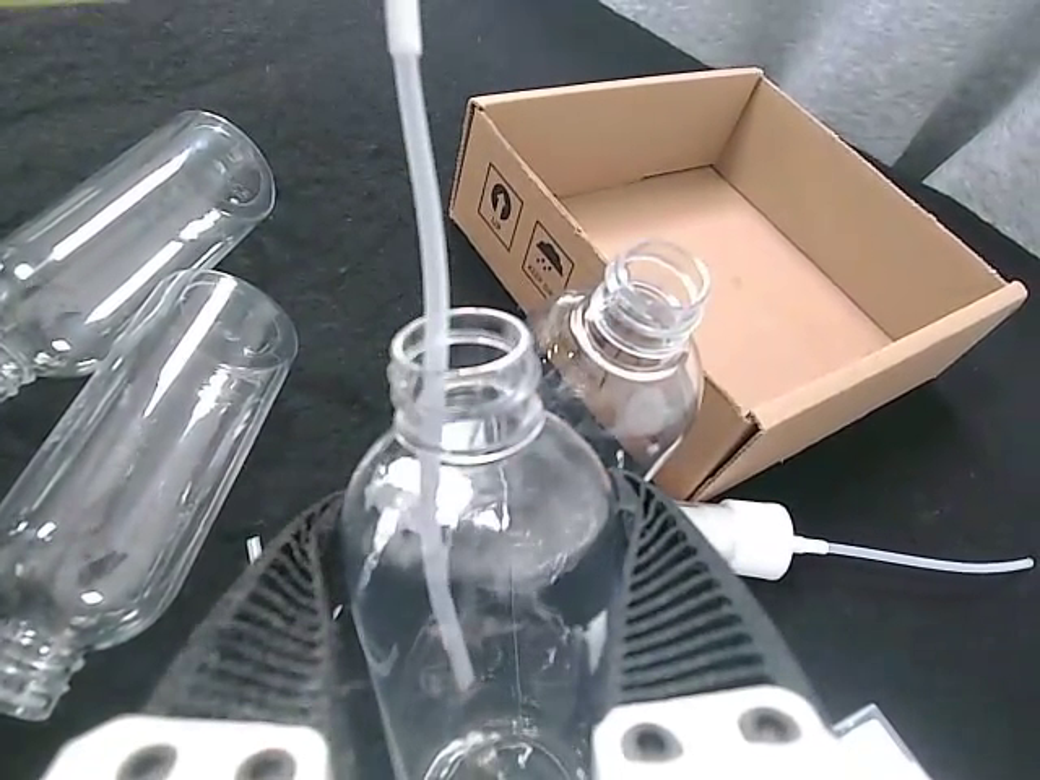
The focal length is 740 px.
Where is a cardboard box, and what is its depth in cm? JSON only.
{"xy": [847, 299], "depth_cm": 31.8}
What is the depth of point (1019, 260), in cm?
37.8
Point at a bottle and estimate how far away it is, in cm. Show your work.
Pixel: (528, 532)
Edges: (343, 544), (624, 544)
Span in the image = 624 - 343 = 281 px
Actual span ≈ 4.2 cm
Distance = focal length * actual span / span in the image = 740 * 4.2 / 281 = 11.1 cm
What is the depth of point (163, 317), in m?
0.195
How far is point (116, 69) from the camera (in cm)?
29.6
